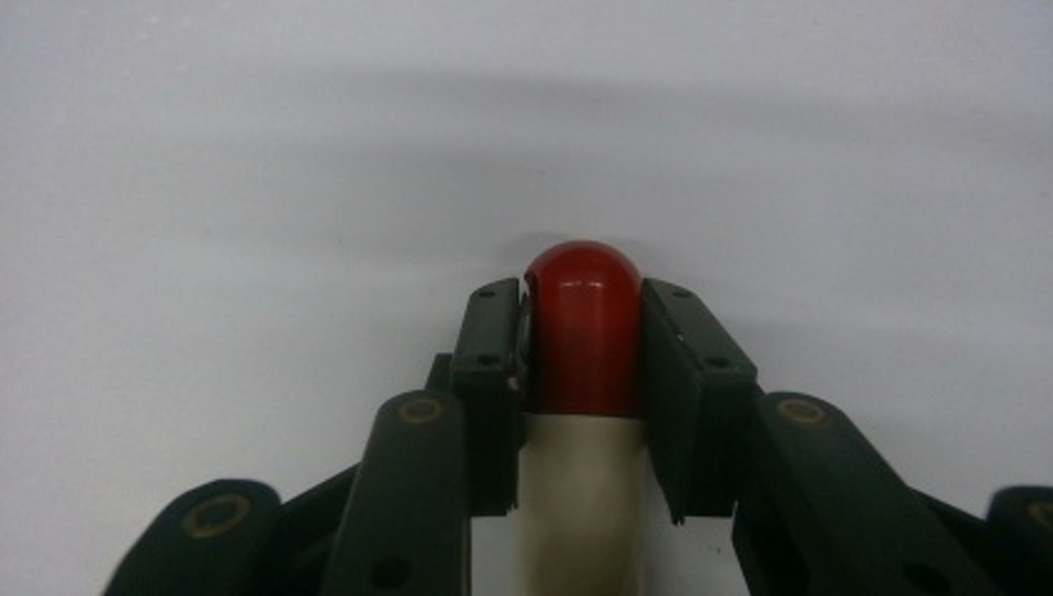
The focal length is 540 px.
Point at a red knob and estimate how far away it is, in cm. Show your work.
Location: (582, 279)
Opposite edges: (581, 241), (584, 413)
Span in pixels = √((584 − 581)² + (413 − 241)²) = 172 px
Actual span ≈ 2.9 cm
Depth = focal length × actual span / span in pixels = 540 × 2.9 / 172 = 9.1 cm
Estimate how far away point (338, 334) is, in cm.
11.1
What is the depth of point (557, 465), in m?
0.08
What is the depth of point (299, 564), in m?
0.06
